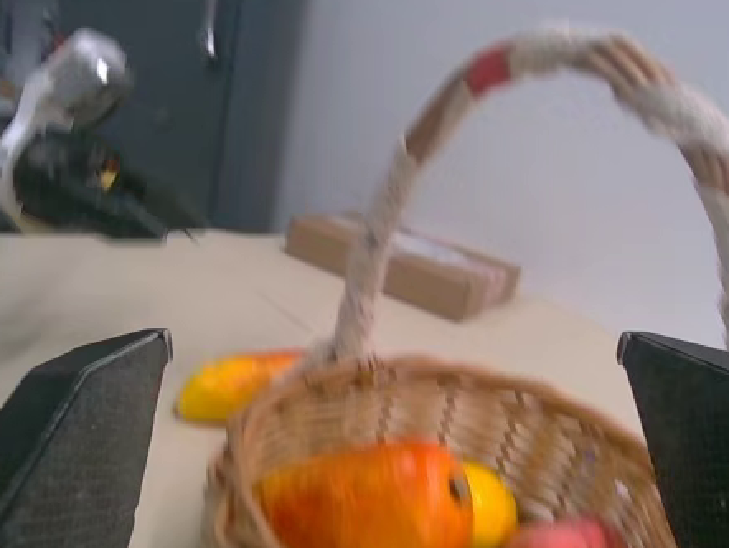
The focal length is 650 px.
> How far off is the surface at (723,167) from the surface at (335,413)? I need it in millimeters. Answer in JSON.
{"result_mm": 198}
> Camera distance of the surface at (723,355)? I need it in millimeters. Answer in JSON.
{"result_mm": 83}
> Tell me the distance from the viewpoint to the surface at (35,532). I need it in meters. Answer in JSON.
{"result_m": 0.058}
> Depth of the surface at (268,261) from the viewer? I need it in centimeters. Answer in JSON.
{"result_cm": 80.0}
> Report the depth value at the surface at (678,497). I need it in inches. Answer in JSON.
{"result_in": 3.2}
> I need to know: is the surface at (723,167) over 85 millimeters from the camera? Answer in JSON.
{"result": true}
